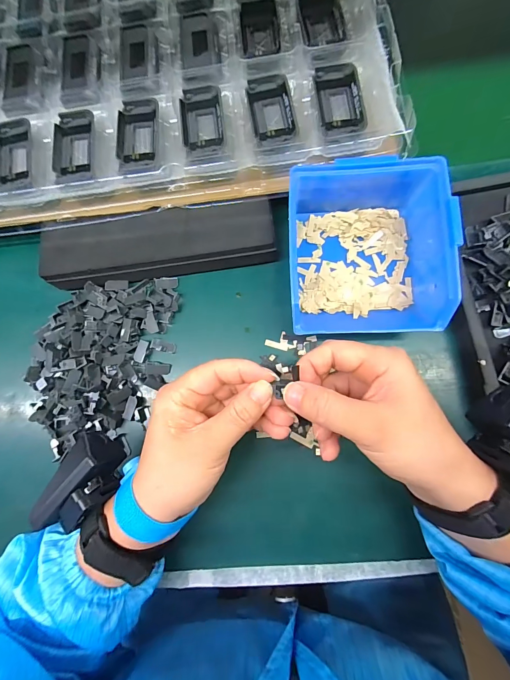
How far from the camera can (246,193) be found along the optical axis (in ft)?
0.932

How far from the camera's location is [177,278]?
0.318m

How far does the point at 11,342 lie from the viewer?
0.330 meters

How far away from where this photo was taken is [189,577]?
275mm

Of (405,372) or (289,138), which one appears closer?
(405,372)

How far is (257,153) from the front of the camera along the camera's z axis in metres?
0.269

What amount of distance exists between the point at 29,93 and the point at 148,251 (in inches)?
7.33

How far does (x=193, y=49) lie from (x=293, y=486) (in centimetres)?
41.3

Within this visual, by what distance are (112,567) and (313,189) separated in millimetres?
323

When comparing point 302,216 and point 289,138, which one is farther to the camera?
point 302,216

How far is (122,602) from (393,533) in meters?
0.209

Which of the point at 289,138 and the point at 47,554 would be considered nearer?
the point at 47,554

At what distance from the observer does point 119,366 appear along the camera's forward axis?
294 mm

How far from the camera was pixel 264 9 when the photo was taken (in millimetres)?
293

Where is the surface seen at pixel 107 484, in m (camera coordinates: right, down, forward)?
(-0.105, 0.103, 0.226)

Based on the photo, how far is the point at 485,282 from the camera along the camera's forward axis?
27.5 cm

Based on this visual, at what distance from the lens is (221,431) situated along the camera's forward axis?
0.636 feet

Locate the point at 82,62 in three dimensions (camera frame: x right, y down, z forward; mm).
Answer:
(-163, -263, 300)

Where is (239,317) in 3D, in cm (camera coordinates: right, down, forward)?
(-1.5, -2.2, 30.9)

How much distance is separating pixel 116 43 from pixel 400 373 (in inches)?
15.27

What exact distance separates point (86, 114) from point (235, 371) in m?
0.281

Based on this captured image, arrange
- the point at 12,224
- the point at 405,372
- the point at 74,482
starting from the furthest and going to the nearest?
the point at 12,224
the point at 74,482
the point at 405,372

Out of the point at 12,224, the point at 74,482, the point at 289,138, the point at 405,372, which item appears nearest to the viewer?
the point at 405,372
